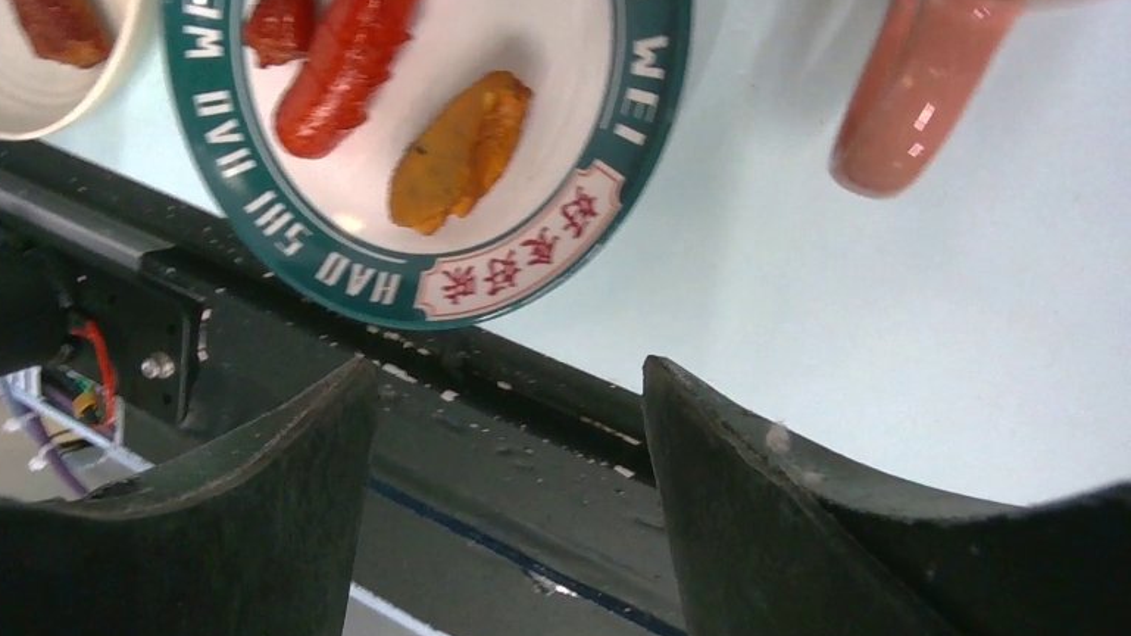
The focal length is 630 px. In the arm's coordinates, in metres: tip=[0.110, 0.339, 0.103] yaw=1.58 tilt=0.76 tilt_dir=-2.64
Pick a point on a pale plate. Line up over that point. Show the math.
Pale plate: pixel (6, 93)
Where the gripper would land: (615, 295)
Error right in the picture: about -0.294 m
Error up in the picture: about 0.080 m
Picture right, in the arm's axes = (cos(yaw), sin(yaw)) = (cos(1.58), sin(1.58)) = (-0.009, 1.000)
Picture up, in the arm's axes = (-sin(yaw), cos(yaw)) = (-1.000, -0.009)
Move = error right * picture right + error up * picture up = -0.294 * (-0.009, 1.000) + 0.080 * (-1.000, -0.009) = (-0.077, -0.295) m
Goal = tip + move = (0.110, 0.339) + (-0.077, -0.295) = (0.033, 0.044) m
Distance to move = sqrt((-0.077)^2 + (-0.295)^2) = 0.305 m
Lined up to begin with (within 0.02 m)? 0.305 >= 0.02, so no
